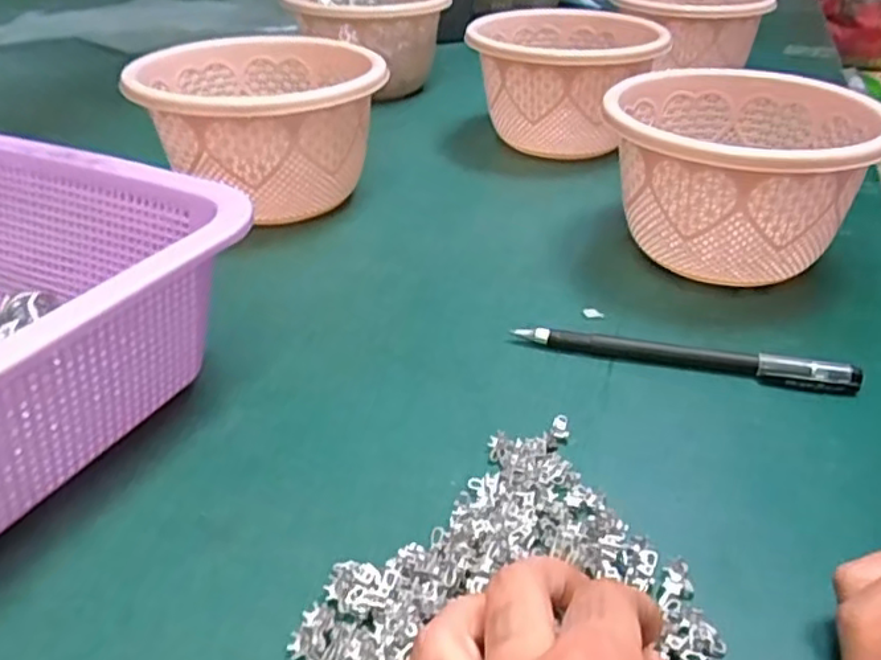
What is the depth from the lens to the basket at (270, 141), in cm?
46.0
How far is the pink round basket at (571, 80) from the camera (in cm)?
56.2
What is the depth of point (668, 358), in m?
0.33
